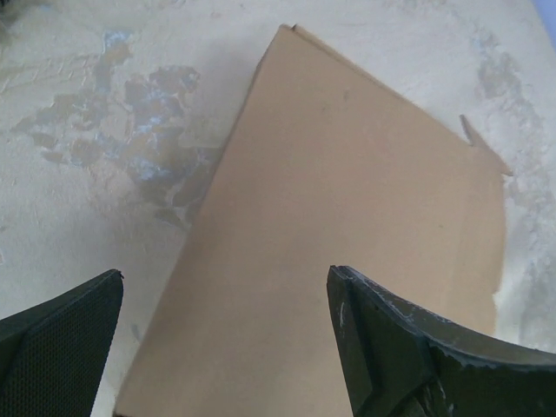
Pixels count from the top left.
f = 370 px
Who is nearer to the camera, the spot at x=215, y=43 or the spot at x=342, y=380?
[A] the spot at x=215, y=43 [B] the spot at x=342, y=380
B
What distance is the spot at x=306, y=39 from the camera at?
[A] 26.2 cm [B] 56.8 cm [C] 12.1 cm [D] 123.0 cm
A
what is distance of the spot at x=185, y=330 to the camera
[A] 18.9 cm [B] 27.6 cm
A
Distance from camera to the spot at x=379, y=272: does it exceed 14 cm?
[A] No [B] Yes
B
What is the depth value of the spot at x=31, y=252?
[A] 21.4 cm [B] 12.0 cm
A
